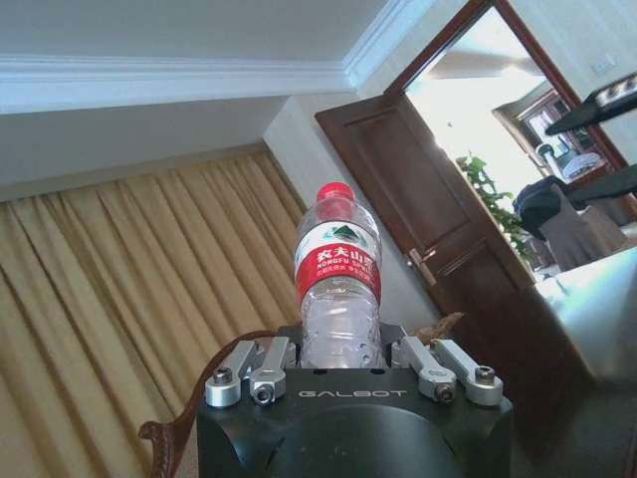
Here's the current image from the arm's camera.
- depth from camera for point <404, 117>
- 2.676 metres
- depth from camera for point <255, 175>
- 3.123 metres
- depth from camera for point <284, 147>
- 2.669 metres
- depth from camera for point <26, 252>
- 1.982 metres
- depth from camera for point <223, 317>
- 2.450 metres
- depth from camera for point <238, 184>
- 2.989 metres
